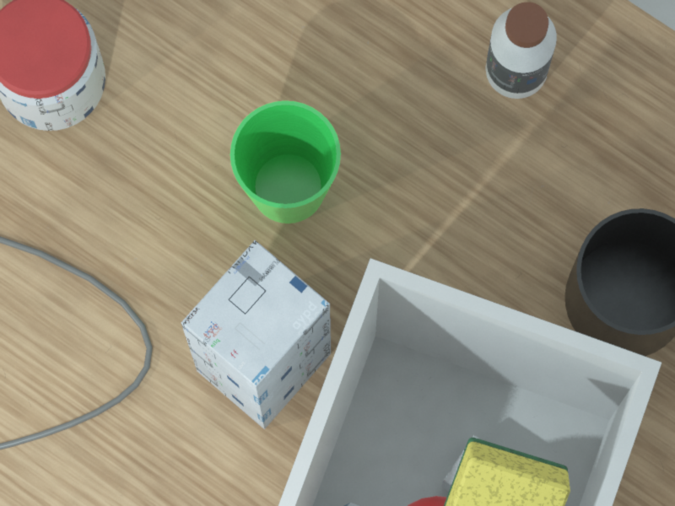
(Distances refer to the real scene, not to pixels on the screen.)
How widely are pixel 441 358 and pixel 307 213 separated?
0.144 m

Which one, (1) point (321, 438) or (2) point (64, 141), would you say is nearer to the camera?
(1) point (321, 438)

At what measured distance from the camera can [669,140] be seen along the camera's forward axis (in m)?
1.987

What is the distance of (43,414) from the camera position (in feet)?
6.385

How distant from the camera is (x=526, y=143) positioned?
1.987 meters

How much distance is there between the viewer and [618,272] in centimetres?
196.3

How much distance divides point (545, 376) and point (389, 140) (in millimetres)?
233

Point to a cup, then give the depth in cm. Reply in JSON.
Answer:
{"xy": [285, 159], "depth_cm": 198.1}

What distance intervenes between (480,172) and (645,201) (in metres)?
0.124

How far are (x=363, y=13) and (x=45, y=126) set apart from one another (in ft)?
0.828

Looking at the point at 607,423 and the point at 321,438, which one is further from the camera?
the point at 607,423

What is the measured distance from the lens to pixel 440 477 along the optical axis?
6.342 ft

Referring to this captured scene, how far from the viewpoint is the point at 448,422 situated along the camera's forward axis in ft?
6.369

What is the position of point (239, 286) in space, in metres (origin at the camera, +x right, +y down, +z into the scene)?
(-0.065, 0.022, 1.763)

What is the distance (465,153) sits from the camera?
1.985 m

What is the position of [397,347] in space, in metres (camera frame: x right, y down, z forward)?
(0.044, 0.069, 1.953)

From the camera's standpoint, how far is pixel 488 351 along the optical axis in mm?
1853

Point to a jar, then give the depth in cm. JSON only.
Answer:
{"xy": [48, 64], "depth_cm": 189.9}
